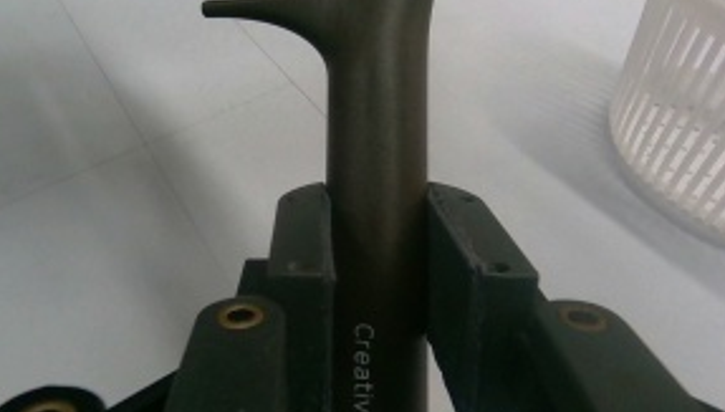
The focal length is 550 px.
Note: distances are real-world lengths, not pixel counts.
pixel <16, 170> distance from pixel <284, 350> ... 278 mm
pixel <370, 360> depth value ... 86 mm
extra camera distance pixel <16, 170> compared to pixel <284, 350> ... 214 mm
depth reading for pixel <301, 69> ... 332 mm
nearer the camera, pixel <337, 296> or pixel <3, 314> ... pixel <337, 296>
Distance (pixel <3, 314>, pixel <453, 332>) ... 223 mm
camera range to pixel <453, 332> ... 80 mm
